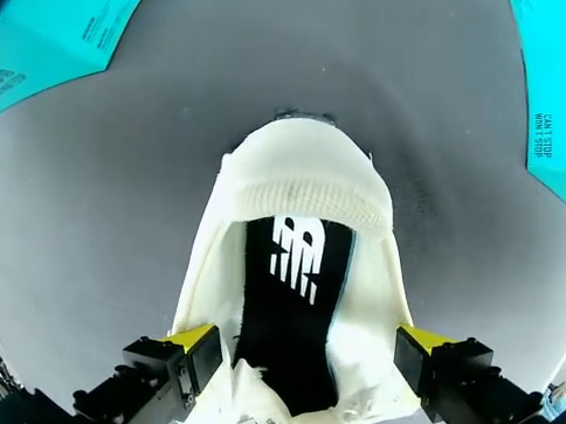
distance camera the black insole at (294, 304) 5.5 inches
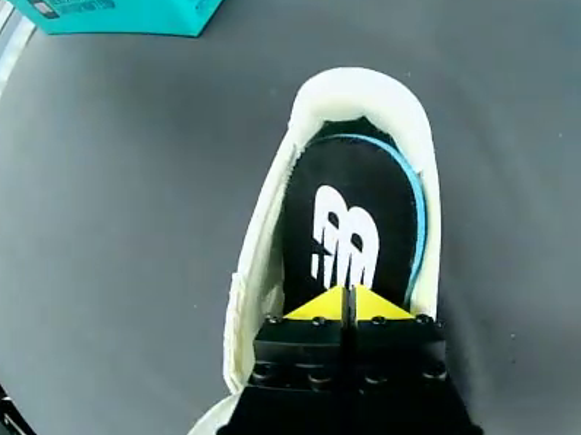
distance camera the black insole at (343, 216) 4.3 inches
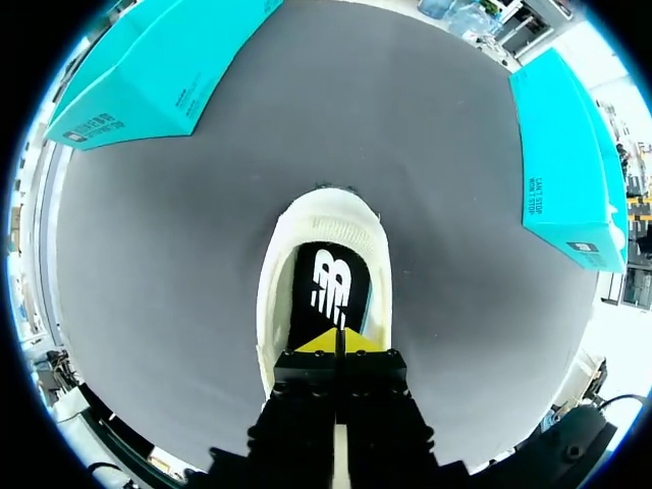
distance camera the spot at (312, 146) 7.2 inches
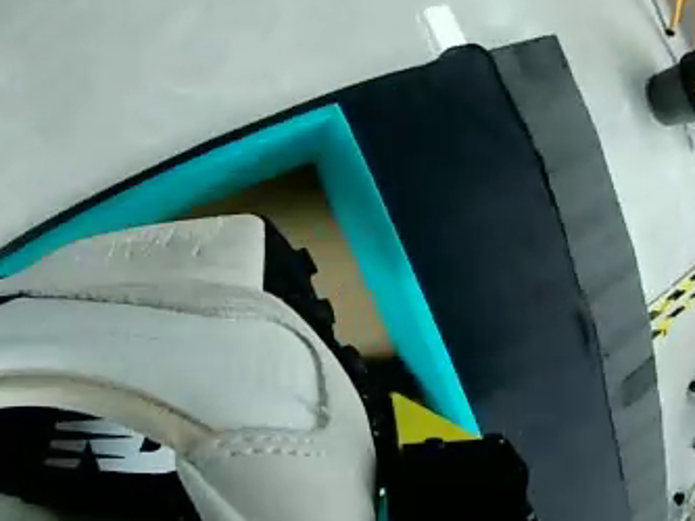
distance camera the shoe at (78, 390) 2.6 inches
